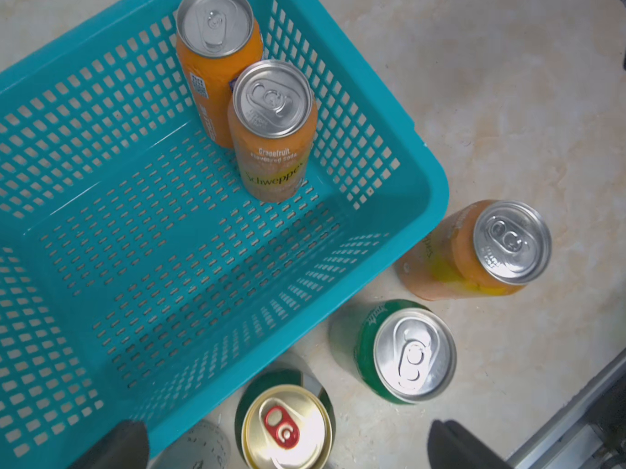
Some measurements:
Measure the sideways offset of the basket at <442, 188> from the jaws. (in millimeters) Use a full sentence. Lining my fingers up with the basket at <442, 188> takes a sideways move of 114 millimeters to the right.
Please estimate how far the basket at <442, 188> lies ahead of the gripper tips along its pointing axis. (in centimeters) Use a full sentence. Ignoring sideways offset, the basket at <442, 188> is ahead of the fingertips along the approach axis by 14.9 centimeters.
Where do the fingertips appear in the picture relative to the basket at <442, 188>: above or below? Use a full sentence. In the picture, the fingertips are below the basket at <442, 188>.
